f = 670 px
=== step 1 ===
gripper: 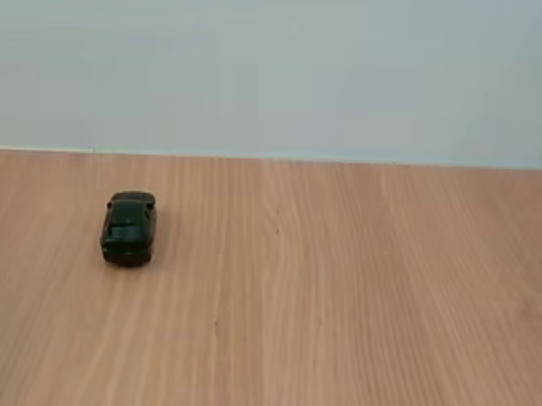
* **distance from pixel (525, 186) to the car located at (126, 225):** 28.5 centimeters
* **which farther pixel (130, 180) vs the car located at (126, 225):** pixel (130, 180)
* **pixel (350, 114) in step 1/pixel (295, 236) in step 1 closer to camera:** pixel (295, 236) in step 1
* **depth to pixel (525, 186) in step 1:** 47.9 centimeters
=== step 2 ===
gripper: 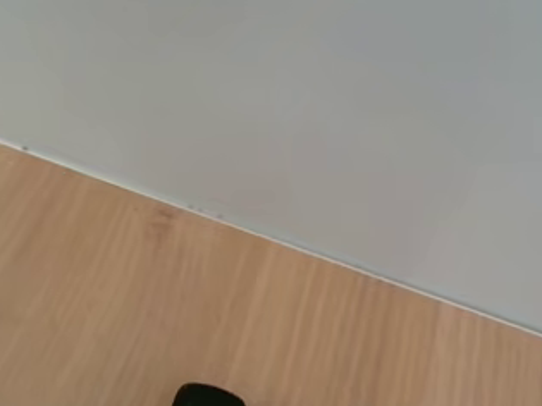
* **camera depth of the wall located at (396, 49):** 20.4 centimeters
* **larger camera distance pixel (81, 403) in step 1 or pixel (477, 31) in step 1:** pixel (477, 31) in step 1
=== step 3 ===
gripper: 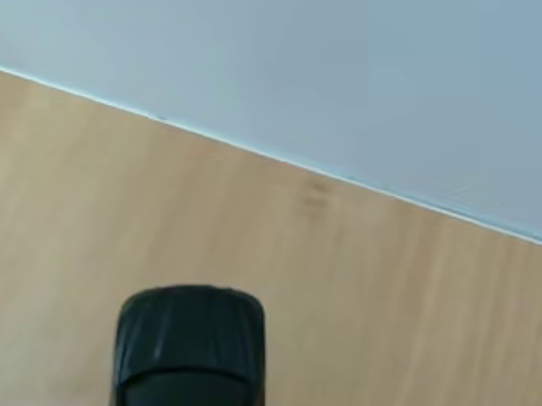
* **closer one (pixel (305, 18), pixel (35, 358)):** pixel (305, 18)
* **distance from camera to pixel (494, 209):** 23.6 centimeters
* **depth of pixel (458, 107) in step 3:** 20.0 centimeters
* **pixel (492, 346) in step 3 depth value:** 22.4 centimeters
